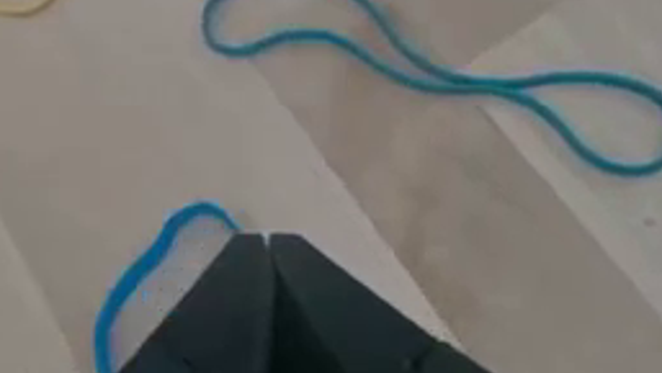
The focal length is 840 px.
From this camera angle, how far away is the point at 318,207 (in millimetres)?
251

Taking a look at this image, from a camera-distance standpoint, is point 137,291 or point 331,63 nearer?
point 137,291

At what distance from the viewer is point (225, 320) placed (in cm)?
8.1

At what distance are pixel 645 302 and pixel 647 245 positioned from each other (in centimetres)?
1.6

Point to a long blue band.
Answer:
(436,75)

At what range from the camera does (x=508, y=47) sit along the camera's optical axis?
0.882 feet

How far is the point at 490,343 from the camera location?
239 mm

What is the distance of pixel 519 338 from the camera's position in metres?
0.240

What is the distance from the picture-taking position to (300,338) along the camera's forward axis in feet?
0.281

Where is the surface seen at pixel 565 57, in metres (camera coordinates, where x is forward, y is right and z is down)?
(0.267, 0.069, -0.039)

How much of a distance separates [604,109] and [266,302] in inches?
7.68

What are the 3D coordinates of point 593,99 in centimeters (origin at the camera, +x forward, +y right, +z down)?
(26.3, 7.5, -2.6)

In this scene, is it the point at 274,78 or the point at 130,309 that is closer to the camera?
the point at 130,309

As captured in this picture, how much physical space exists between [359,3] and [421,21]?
0.067ft

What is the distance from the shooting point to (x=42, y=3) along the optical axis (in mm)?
273

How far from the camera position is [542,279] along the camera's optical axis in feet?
0.804

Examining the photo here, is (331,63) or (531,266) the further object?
(331,63)

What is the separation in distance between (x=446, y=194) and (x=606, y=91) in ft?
0.187
